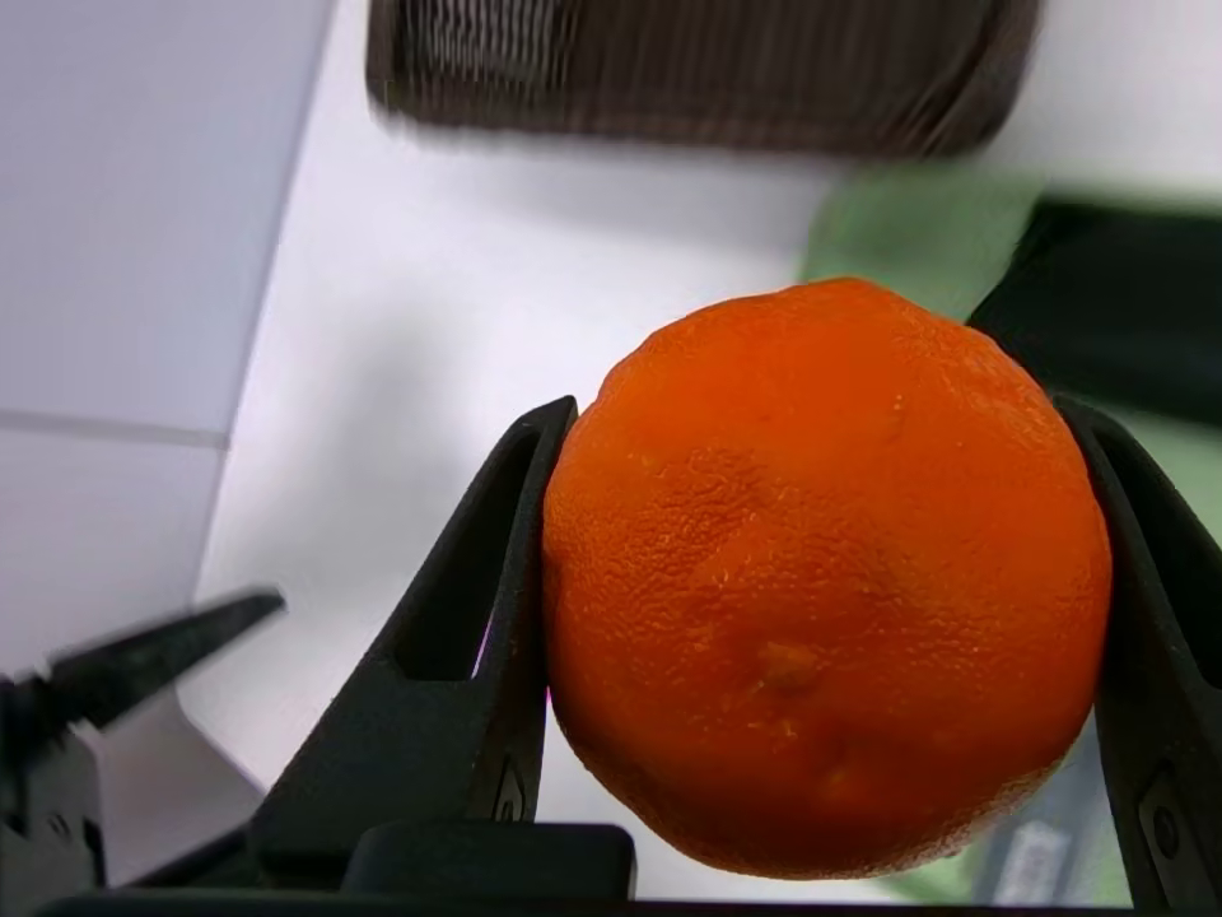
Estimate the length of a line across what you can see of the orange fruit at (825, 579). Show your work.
True size ≈ 6.0 cm
Edges: (543, 587), (1111, 571)
Size in pixels = sqrt((1111 - 543)^2 + (587 - 571)^2) = 568 px
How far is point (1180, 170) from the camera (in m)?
0.289
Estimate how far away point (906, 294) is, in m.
0.337
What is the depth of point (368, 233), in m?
0.534
